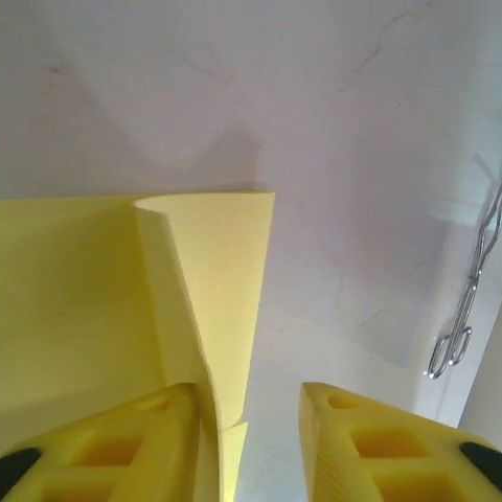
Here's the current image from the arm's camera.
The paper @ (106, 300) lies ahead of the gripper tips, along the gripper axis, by 0.028 m.
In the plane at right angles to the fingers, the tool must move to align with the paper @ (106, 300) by 0.040 m to the left and 0.010 m up.
